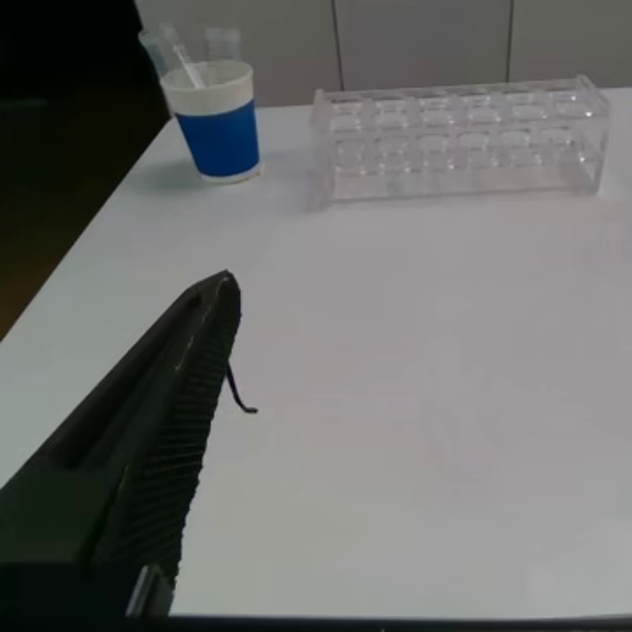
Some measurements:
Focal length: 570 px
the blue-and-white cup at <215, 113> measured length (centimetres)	10.5
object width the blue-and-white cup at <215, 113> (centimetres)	6.3
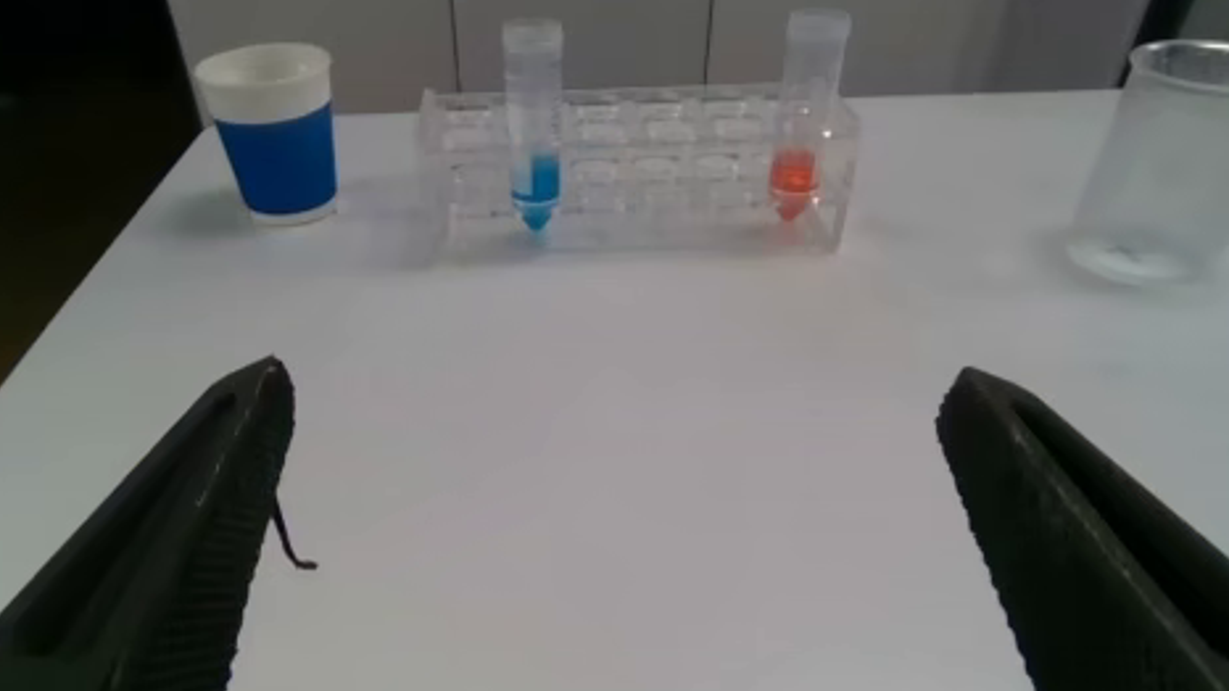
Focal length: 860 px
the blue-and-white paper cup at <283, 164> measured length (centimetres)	10.7
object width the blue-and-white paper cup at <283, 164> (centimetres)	6.3
